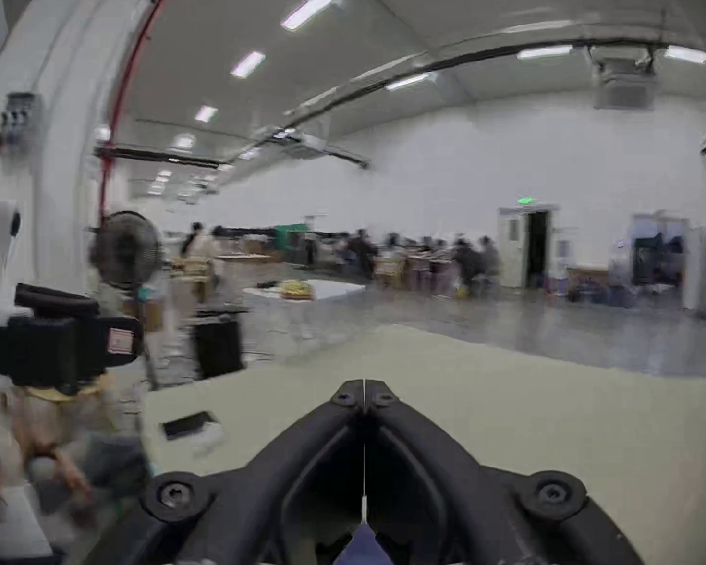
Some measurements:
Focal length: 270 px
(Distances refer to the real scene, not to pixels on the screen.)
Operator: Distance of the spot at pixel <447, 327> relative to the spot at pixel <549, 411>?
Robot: 2.79 m
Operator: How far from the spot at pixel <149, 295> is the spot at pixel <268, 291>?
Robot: 2.01 m
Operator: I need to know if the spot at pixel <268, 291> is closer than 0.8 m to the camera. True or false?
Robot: false
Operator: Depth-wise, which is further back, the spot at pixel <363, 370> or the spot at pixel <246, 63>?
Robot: the spot at pixel <246, 63>
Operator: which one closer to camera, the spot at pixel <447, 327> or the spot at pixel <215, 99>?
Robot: the spot at pixel <447, 327>
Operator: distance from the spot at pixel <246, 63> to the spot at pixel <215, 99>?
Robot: 2.09 m
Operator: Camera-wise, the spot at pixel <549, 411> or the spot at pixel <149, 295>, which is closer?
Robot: the spot at pixel <549, 411>
